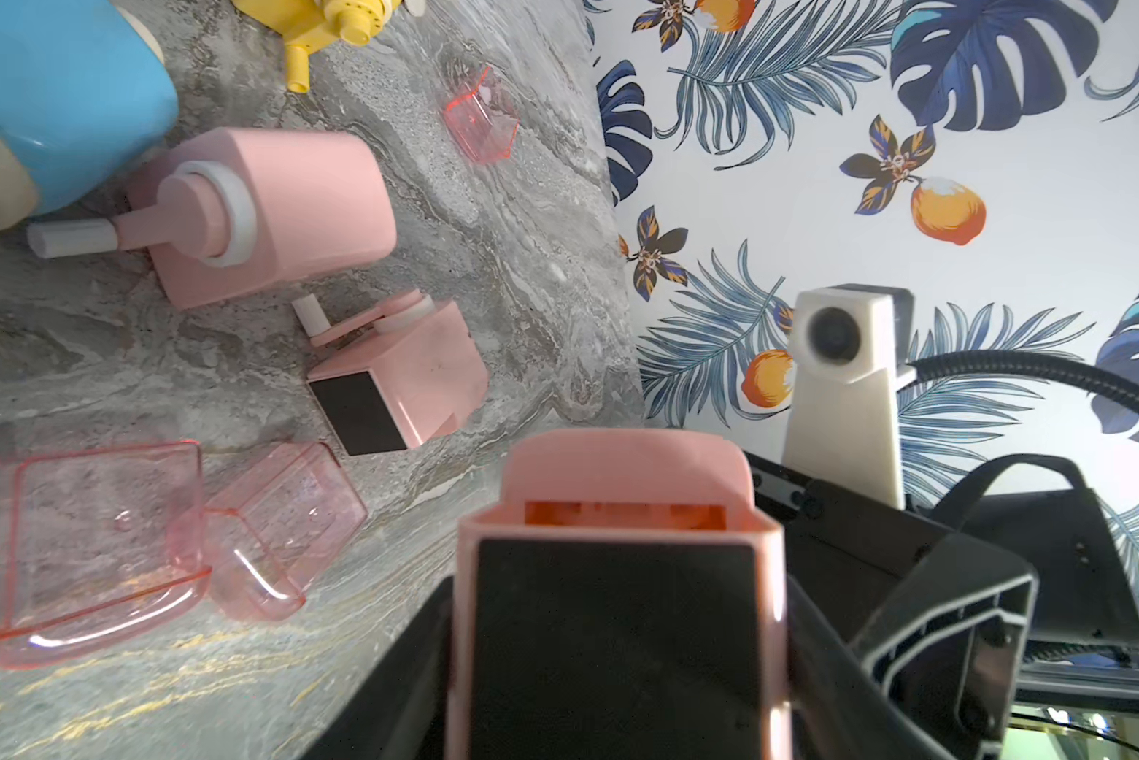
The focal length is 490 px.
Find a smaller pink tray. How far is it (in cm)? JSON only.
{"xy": [282, 523], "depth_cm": 21.0}
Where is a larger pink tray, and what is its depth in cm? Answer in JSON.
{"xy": [87, 529], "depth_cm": 17.6}
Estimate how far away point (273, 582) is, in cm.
20.5
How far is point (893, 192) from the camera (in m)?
0.64
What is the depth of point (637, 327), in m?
0.78
